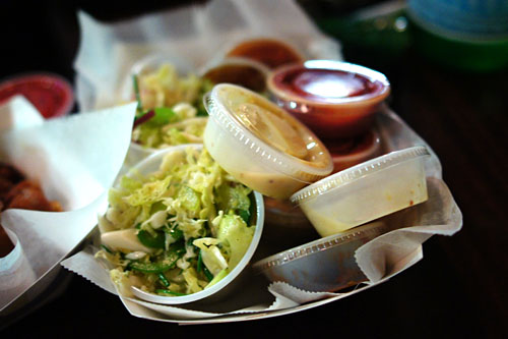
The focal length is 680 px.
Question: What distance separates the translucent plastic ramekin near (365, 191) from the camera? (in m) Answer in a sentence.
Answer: The z-distance from the camera to the translucent plastic ramekin near (365, 191) is 0.315 m.

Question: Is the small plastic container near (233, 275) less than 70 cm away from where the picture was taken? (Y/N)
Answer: Y

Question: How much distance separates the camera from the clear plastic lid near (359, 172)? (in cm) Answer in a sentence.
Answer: Measured from the camera, the clear plastic lid near (359, 172) is 31.3 cm away.

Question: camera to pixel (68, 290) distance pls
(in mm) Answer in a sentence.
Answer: Seen from the camera, pixel (68, 290) lies at a depth of 361 mm.

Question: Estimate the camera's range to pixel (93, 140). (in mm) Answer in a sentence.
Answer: Relative to the camera, pixel (93, 140) sits at a depth of 393 mm.

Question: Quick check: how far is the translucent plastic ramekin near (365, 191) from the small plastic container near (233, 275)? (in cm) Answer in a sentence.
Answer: The translucent plastic ramekin near (365, 191) and the small plastic container near (233, 275) sit about 7.3 cm from each other.

